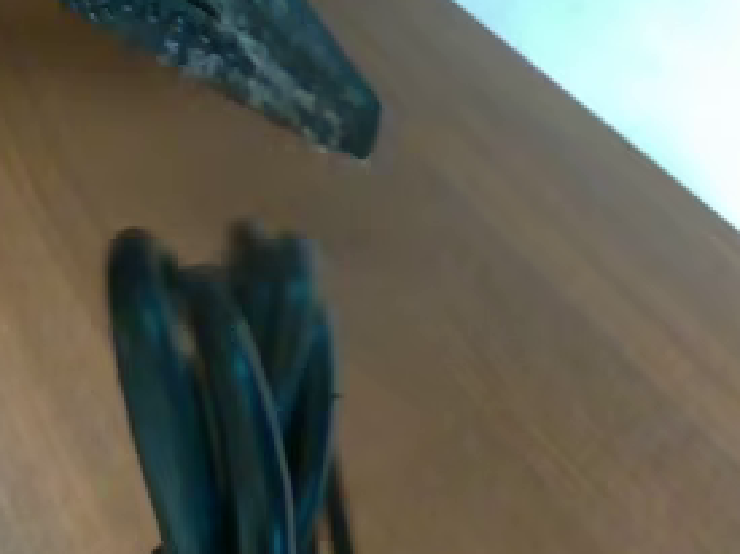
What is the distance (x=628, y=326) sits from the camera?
595mm

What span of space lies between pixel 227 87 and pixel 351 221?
490mm

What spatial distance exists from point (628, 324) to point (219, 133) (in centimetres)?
32.8

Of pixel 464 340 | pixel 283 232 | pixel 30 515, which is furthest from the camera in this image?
pixel 283 232

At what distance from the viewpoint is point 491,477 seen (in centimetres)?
51.3

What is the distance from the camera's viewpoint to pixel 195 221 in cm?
61.4

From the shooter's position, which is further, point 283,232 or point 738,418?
point 283,232

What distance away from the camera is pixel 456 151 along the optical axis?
688mm

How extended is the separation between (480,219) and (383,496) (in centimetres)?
23.3

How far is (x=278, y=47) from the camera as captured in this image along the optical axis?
0.123 metres

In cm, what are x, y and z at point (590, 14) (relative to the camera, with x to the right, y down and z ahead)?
(16.5, -20.0, 69.5)

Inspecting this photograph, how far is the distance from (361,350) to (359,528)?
12.0cm

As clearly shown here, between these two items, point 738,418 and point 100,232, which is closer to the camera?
point 738,418

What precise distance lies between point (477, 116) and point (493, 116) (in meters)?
0.013

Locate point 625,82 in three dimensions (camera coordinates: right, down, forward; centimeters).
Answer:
(19.1, -14.8, 69.5)

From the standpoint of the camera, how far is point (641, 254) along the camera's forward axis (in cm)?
64.0

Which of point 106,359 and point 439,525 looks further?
point 106,359

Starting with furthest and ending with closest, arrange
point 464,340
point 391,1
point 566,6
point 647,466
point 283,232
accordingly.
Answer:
point 391,1 > point 566,6 > point 283,232 > point 464,340 > point 647,466

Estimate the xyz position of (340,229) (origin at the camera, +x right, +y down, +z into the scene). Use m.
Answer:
(-0.023, -0.033, 0.623)

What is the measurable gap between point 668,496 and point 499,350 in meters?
0.128

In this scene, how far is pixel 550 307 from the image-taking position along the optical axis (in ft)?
1.962

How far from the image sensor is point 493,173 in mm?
676

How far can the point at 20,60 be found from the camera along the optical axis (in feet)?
2.329
